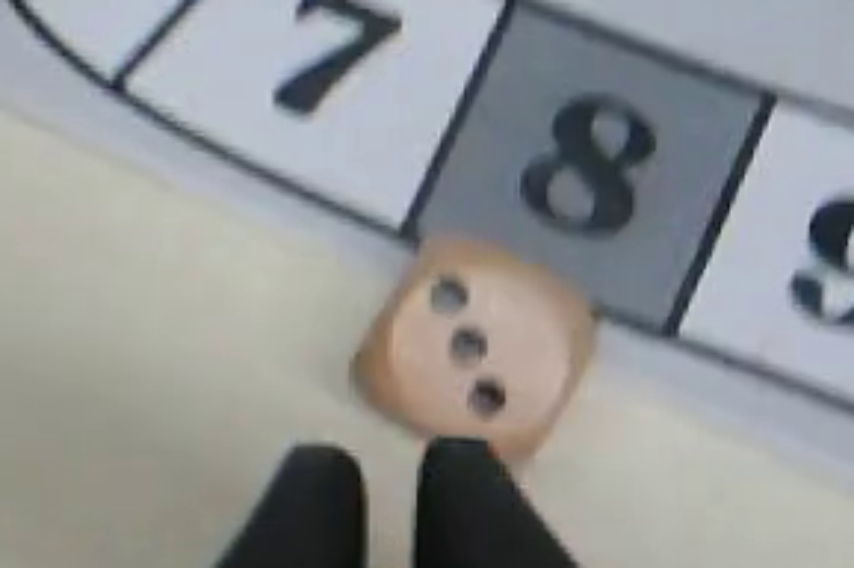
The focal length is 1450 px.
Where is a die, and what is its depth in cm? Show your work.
Location: (480, 344)
Edge pixels: (388, 304), (571, 395)
Apparent span = sqrt((571 - 388)**2 + (395 - 304)**2) = 204 px
Physical span ~ 2.9 cm
Depth = focal length * physical span / apparent span = 1450 * 2.9 / 204 = 20.6 cm
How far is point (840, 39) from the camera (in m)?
0.242
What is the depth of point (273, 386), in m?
0.235
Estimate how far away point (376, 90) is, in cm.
24.1
